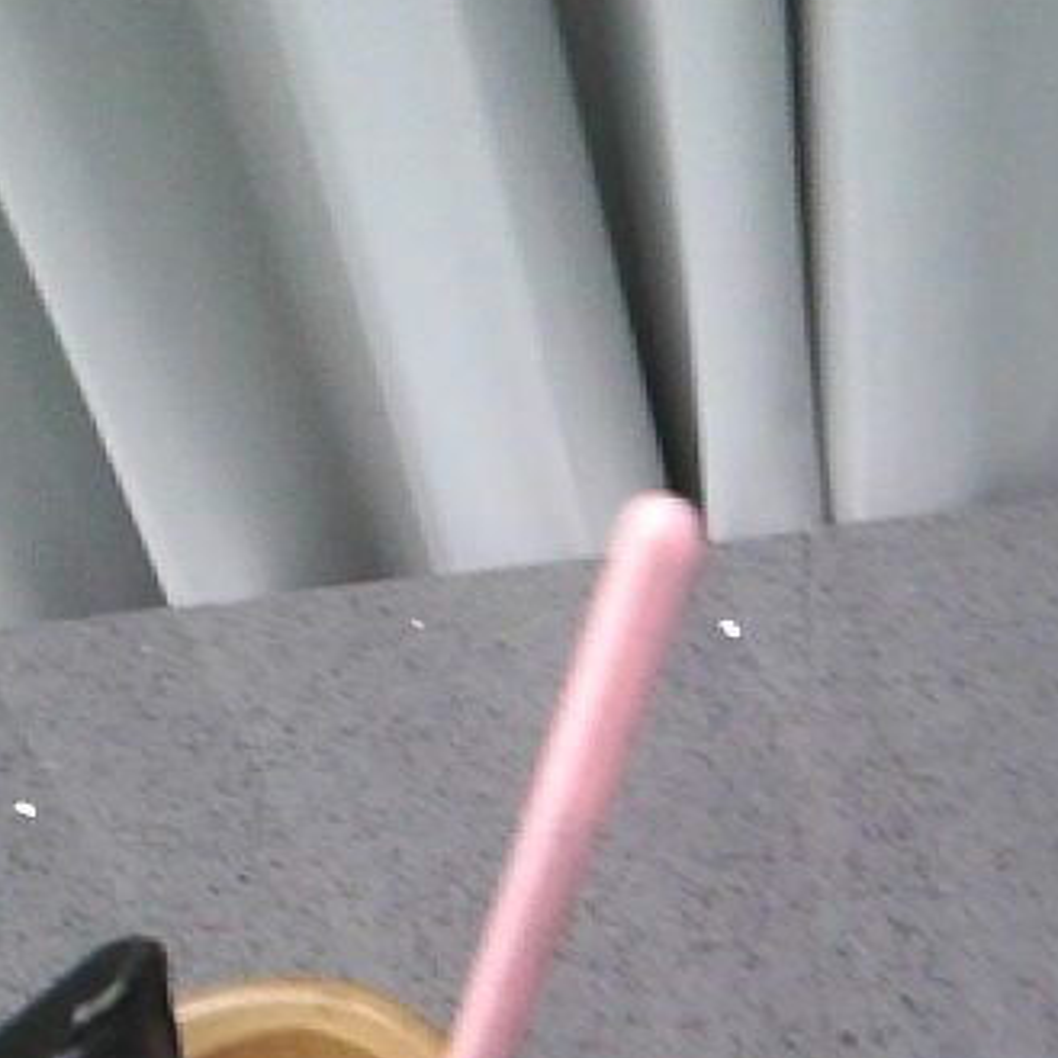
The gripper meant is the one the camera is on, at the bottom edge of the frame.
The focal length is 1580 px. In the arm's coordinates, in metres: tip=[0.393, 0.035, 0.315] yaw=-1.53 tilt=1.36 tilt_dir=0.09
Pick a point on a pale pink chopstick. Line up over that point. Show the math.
Pale pink chopstick: at (651, 561)
Going straight down, the gripper lands: below the image
Error right in the image ~ 0.000 m
Error up in the image ~ 0.049 m
Image right, in the arm's axes = (cos(yaw), sin(yaw)) = (cos(-1.53), sin(-1.53)) = (0.041, -0.999)
Image up, in the arm's axes = (-sin(yaw), cos(yaw)) = (0.999, 0.041)
Move = error right * image right + error up * image up = 0.000 * (0.041, -0.999) + 0.049 * (0.999, 0.041) = (0.049, 0.002) m
Target = tip + move = (0.393, 0.035) + (0.049, 0.002) = (0.442, 0.037) m
Distance to move = sqrt(0.049**2 + 0.002**2) = 0.049 m
Lined up before the move (within 0.02 m)? 0.049 >= 0.02, so no
